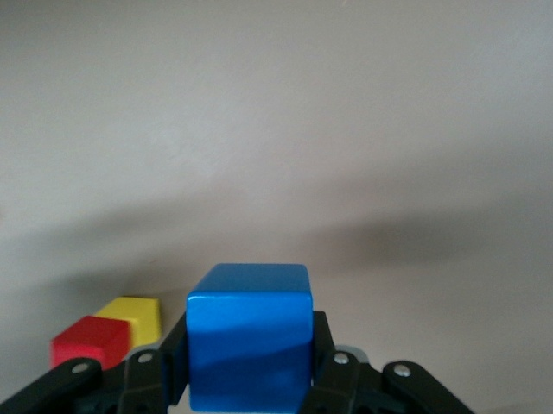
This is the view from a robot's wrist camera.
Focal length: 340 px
Q: Based on this photo, what's the distance between the point at (60, 358) and the point at (20, 266) (millimetres)? Roughly is fine.
A: 182 mm
Q: At which pixel can you see a blue block, and how far away, in millimetres? Don't guess: give "unknown" if it isn't shown.
A: (249, 335), 128 mm
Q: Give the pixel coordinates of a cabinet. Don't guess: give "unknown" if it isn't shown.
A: unknown
Q: Work out how far the point at (497, 374) is from the camera's viewpoint. Use millimetres. Roughly is fine.
A: 354 mm
